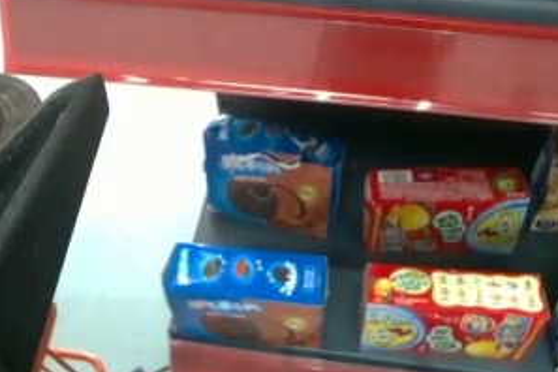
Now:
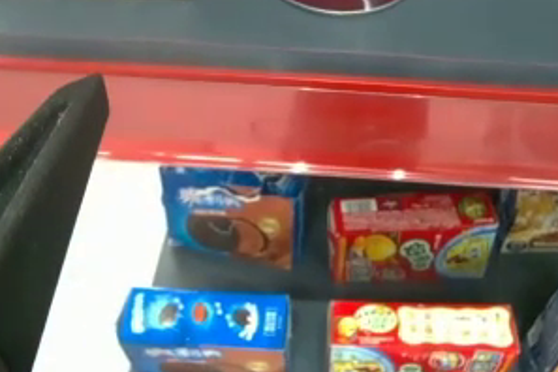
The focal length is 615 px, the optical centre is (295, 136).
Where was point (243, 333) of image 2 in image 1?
[283, 289]
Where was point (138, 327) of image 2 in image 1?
[183, 279]
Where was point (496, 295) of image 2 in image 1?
[527, 265]
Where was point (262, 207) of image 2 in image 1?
[301, 174]
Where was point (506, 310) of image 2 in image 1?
[536, 279]
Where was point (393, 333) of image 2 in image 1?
[427, 295]
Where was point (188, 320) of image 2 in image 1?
[230, 275]
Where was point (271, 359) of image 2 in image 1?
[308, 315]
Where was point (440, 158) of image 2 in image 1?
[498, 95]
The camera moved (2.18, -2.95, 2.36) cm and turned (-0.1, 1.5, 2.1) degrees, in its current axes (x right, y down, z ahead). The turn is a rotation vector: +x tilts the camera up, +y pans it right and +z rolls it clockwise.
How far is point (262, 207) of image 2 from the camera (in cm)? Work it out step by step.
Same point in image 1: (301, 174)
Lens distortion: small
With the camera's turn undone = (301, 174) rotated by (0.1, -1.5, -2.1) degrees = (286, 173)
Shift in y = 173 - 207 = -34 px
Pixels from centre = 173 - 136 = 37 px
Depth = (focal length * move down - pixels from centre * move ahead) / shift = (615 * (-2.95) - 37 * 2.36) / (-34) = (-1814.25 - 87.32) / (-34) = -1901.57 / (-34) = 55.9 cm
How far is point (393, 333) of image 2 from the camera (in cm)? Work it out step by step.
Same point in image 1: (427, 295)
Lens distortion: small
With the camera's turn undone = (427, 295) rotated by (0.1, -1.5, -2.1) degrees = (416, 288)
Shift in y = 288 - 333 = -45 px
Pixels from centre = 288 - 136 = 152 px
Depth = (focal length * move down - pixels from centre * move ahead) / shift = (615 * (-2.95) - 152 * 2.36) / (-45) = (-1814.25 - 358.72) / (-45) = -2172.97 / (-45) = 48.3 cm
